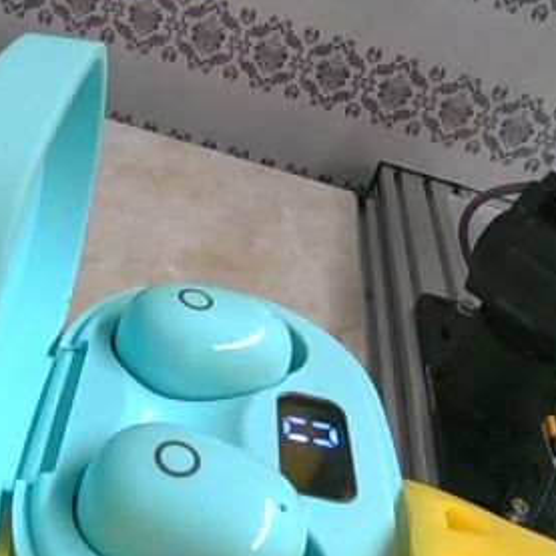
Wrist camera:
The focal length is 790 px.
(1) Without touching the camera, which way should the seated earbud seen at column 191, row 340 be moved sideways so that it's centred horizontally in the frame?
Solution: right
(2) Is the seated earbud seen at column 191, row 340 too wide to be grasped by fingers that can open only to 0.03 meters? Yes or no?
Solution: no
